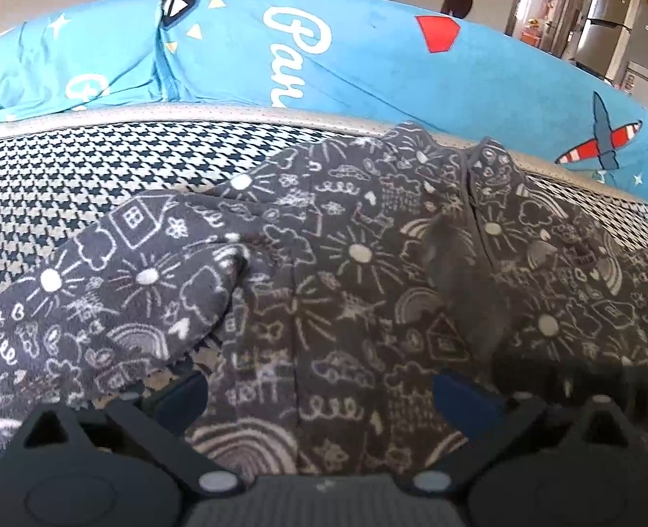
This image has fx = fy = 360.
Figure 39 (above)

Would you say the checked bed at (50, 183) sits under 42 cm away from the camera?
Yes
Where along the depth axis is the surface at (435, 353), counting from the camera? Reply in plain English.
From where the picture was taken, the surface at (435, 353) is about 21 cm away.
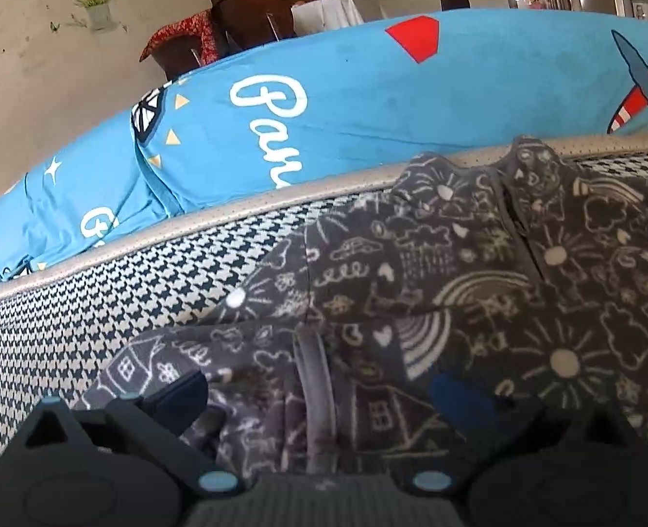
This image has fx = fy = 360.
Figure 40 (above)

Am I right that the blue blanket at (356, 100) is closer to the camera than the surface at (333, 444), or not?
No
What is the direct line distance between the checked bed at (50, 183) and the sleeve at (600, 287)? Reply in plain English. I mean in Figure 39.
The distance separating the checked bed at (50, 183) and the sleeve at (600, 287) is roughly 54 cm.
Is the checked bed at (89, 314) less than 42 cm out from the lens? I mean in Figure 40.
Yes
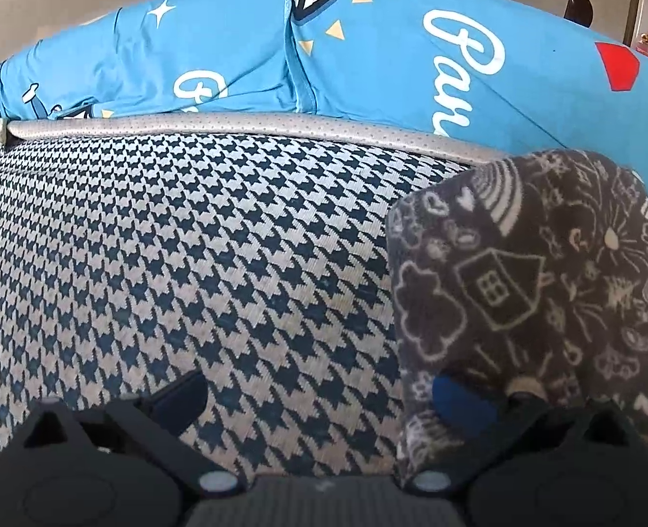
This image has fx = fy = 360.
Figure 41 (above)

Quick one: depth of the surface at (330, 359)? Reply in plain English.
The surface at (330, 359) lies at roughly 19 cm from the camera.
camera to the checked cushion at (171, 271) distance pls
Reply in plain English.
Relative to the camera, the checked cushion at (171, 271) sits at a depth of 23 cm.
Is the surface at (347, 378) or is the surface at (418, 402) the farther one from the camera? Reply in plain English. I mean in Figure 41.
As for the surface at (347, 378) and the surface at (418, 402), the farther away is the surface at (347, 378).
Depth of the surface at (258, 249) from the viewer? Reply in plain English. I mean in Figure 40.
The surface at (258, 249) lies at roughly 31 cm from the camera.
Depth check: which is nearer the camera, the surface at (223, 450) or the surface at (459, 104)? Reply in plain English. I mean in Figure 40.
Of the surface at (223, 450) and the surface at (459, 104), nearest the camera position is the surface at (223, 450).
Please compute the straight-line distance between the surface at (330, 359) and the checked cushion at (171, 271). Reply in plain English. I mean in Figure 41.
The actual distance between the surface at (330, 359) and the checked cushion at (171, 271) is close to 13 cm.
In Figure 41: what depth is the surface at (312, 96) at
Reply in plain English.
The surface at (312, 96) has a depth from the camera of 34 cm.
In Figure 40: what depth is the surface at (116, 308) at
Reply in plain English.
From the lens, the surface at (116, 308) is about 32 cm away.
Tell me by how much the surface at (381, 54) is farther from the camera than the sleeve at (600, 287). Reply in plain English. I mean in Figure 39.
Compared with the sleeve at (600, 287), the surface at (381, 54) is farther from the lens by 13 cm.
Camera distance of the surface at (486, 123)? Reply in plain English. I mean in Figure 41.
The distance between the lens and the surface at (486, 123) is 31 cm.
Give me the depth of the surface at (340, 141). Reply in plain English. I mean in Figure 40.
The z-distance from the camera to the surface at (340, 141) is 37 cm.
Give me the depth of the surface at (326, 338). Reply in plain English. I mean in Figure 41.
The camera depth at the surface at (326, 338) is 20 cm.
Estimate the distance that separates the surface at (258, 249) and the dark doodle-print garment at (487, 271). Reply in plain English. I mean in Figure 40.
The vector from the surface at (258, 249) to the dark doodle-print garment at (487, 271) has a length of 19 cm.
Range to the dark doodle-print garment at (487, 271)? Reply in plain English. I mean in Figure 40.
The camera is separated from the dark doodle-print garment at (487, 271) by 21 cm.
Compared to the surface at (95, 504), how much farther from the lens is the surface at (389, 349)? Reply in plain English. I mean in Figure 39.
Relative to the surface at (95, 504), the surface at (389, 349) is further back by 16 cm.
